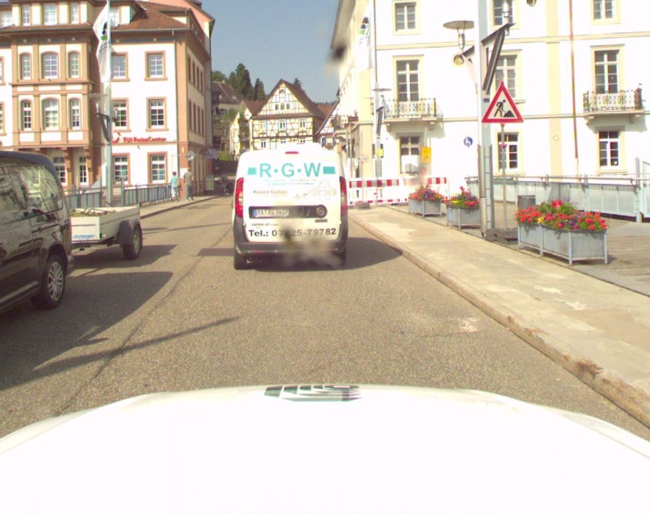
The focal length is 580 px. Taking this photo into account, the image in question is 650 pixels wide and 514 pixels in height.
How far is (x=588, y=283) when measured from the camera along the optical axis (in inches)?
277

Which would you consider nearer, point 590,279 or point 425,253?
point 590,279

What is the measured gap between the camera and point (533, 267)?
8149 millimetres

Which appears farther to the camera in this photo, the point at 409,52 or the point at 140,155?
the point at 140,155

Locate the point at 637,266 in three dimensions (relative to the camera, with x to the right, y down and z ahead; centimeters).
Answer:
(411, 9, 794)

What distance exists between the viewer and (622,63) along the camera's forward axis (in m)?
25.7

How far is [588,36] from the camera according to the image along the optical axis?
83.9 feet

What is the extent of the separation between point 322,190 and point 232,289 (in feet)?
6.90

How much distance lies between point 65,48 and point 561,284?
117ft

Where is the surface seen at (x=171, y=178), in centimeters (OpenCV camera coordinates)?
(-987, -497, 3641)

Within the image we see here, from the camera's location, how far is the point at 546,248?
8.84 m

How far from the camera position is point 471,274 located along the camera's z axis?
7.79 meters

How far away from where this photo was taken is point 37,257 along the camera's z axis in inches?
241

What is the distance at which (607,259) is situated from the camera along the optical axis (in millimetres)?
8591

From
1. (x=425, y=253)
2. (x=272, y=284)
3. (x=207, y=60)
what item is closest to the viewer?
(x=272, y=284)

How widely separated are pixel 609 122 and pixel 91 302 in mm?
25592

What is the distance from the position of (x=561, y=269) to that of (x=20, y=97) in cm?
3609

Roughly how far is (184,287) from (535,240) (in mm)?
5421

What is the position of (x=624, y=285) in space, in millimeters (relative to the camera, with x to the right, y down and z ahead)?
(3382, 282, 6843)

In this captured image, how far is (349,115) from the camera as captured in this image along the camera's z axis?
1325 inches

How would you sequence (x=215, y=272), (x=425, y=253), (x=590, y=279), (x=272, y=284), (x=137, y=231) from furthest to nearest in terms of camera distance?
(x=137, y=231) > (x=425, y=253) > (x=215, y=272) > (x=272, y=284) > (x=590, y=279)

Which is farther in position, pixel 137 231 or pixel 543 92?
pixel 543 92

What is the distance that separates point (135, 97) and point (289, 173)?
30911mm
